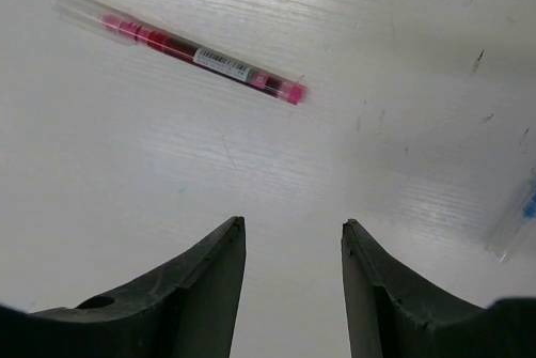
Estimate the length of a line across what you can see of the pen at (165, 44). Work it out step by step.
Physical span ≈ 14.6 cm
Opposite edges: (56, 0), (299, 100)
Span in pixels = √((299 − 56)² + (100 − 0)²) = 263 px
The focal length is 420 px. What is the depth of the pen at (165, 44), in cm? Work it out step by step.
Depth = focal length × physical span / span in pixels = 420 × 14.6 / 263 = 23.3 cm
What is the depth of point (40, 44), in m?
0.242
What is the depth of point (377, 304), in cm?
7.5
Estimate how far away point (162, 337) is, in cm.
6.9
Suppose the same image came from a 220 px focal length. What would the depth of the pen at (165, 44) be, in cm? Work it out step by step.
Depth = focal length × physical span / span in pixels = 220 × 14.6 / 263 = 12.2 cm
